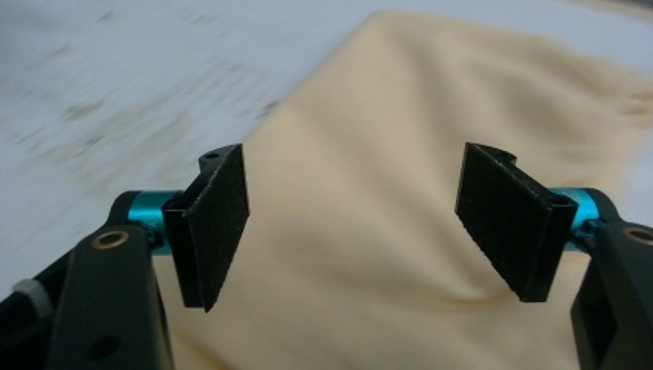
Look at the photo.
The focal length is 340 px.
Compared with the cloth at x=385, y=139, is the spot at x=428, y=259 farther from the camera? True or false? False.
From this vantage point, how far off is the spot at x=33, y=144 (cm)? Around 18.8 cm.
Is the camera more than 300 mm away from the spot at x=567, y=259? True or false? False.
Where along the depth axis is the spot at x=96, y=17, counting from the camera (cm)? Around 26.5 cm.
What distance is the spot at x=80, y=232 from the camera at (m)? Around 0.158 m.
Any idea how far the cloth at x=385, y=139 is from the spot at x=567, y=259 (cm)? Around 10.5 cm.
